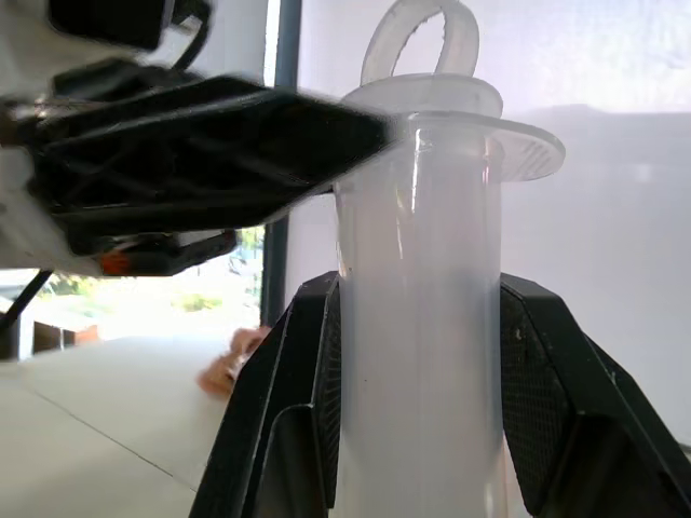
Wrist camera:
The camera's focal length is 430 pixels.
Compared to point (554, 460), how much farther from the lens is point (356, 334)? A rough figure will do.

1 inch

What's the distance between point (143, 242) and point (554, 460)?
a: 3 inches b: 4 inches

b

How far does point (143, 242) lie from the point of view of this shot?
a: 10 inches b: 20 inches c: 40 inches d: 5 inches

d

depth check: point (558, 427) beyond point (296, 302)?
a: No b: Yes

a

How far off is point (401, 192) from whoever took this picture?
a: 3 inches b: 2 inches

a

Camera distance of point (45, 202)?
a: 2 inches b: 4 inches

b

